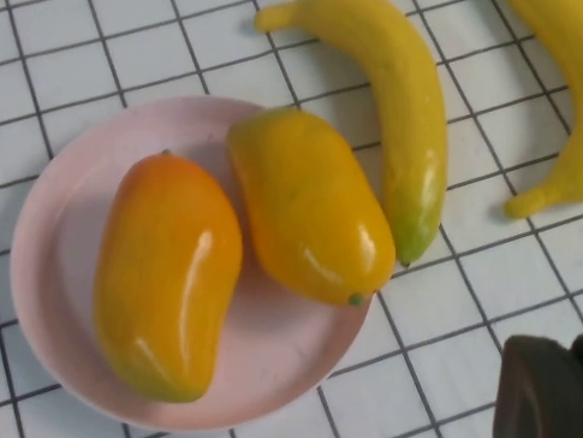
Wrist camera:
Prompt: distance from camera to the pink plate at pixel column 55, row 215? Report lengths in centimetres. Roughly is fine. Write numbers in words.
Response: thirty-eight centimetres

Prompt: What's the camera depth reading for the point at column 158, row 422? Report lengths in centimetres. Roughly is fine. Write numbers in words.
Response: thirty-three centimetres

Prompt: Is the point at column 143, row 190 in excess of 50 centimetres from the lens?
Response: no

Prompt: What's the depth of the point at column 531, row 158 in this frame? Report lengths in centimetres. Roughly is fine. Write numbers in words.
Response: forty-one centimetres

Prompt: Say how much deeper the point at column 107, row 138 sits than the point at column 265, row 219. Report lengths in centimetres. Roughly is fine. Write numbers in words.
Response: six centimetres

